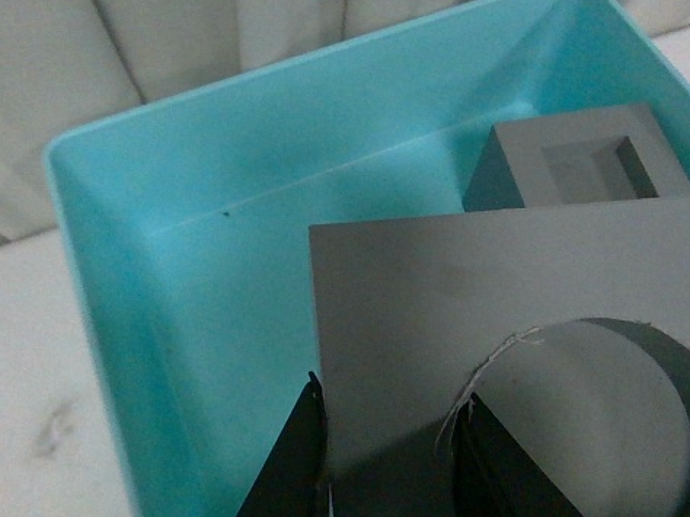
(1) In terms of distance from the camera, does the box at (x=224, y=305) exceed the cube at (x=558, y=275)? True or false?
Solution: True
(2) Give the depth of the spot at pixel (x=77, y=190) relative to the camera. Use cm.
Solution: Close to 29 centimeters.
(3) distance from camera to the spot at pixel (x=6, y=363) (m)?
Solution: 0.33 meters from the camera.
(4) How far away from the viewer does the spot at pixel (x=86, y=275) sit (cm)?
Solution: 25 centimeters.
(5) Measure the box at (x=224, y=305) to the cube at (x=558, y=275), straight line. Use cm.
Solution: Estimated: 27 centimeters.
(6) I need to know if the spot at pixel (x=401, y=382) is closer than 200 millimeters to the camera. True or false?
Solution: True
